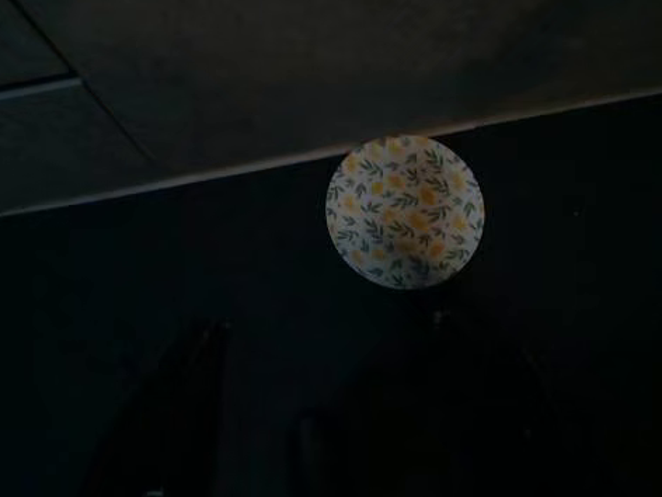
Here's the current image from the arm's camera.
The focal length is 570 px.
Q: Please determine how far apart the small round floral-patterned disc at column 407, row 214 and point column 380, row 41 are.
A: approx 31.7 cm
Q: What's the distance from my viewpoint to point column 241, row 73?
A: The depth is 39.8 cm.
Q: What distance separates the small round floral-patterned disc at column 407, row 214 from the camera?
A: I'd say 68.9 cm.
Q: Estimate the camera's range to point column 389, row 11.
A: I'd say 35.7 cm.
